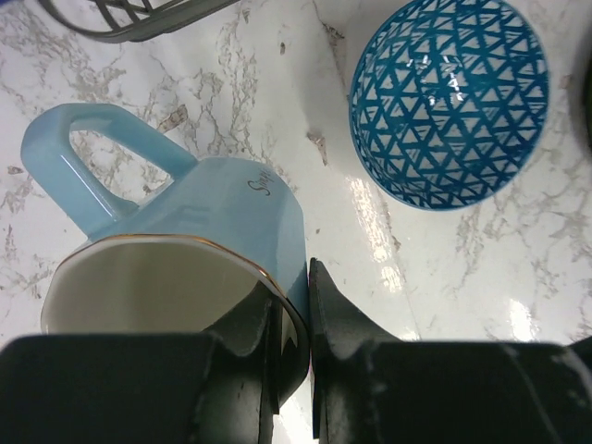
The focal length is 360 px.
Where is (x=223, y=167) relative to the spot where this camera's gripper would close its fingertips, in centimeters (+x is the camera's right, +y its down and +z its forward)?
(-3.1, -4.2, 0.1)

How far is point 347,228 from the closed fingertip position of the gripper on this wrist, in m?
0.13

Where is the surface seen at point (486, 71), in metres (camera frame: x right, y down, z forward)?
(0.117, -0.096, 0.227)

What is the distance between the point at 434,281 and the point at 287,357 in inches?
8.20

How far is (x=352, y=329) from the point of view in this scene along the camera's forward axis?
0.08 m

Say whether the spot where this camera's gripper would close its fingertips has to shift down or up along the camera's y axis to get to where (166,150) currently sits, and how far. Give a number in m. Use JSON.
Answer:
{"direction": "up", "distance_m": 0.049}

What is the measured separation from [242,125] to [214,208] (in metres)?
0.14

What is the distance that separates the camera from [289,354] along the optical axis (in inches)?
4.61

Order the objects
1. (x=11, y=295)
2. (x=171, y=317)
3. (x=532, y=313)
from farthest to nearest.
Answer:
(x=532, y=313) > (x=11, y=295) > (x=171, y=317)

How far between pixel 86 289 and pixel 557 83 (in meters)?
0.32

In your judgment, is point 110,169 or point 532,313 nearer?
point 110,169

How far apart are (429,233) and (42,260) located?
282mm

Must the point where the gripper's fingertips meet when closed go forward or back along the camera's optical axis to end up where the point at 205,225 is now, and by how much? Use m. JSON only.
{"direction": "back", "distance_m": 0.045}

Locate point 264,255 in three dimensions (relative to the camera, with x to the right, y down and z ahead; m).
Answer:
(-0.011, 0.010, 0.107)

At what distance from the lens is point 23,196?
0.779ft

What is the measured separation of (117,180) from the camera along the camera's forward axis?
0.795 ft

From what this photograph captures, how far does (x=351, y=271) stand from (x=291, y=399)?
0.12 m

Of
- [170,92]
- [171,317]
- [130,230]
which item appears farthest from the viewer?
[170,92]

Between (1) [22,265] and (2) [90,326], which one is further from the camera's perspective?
(1) [22,265]

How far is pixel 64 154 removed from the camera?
9.9 centimetres

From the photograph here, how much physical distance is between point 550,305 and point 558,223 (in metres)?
0.07

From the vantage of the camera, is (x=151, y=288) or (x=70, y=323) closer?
(x=70, y=323)

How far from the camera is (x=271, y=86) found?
23.9 centimetres

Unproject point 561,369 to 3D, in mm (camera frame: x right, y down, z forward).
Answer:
(23, 13, 32)

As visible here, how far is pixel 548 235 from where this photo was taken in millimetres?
295

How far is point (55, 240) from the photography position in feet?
0.81

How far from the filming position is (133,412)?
0.099 feet
